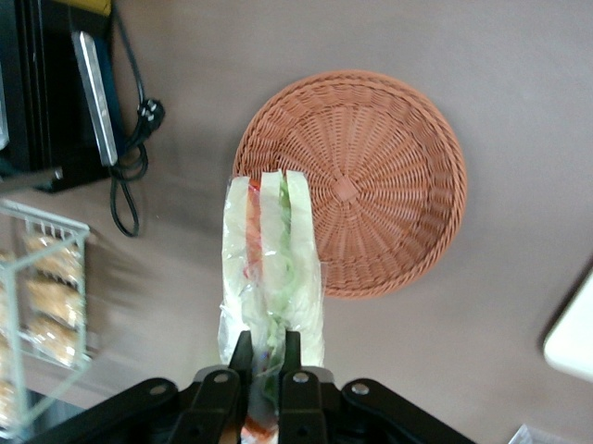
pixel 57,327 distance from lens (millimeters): 652
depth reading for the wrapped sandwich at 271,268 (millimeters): 182
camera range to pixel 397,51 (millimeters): 435
